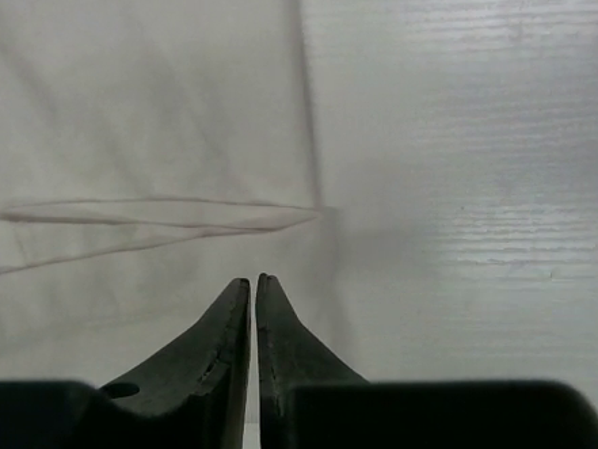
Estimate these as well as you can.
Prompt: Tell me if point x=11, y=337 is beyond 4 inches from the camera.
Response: yes

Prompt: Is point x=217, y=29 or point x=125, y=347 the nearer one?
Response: point x=217, y=29

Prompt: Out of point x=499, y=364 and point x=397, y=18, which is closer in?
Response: point x=397, y=18

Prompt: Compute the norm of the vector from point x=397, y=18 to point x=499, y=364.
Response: roughly 5.0 inches

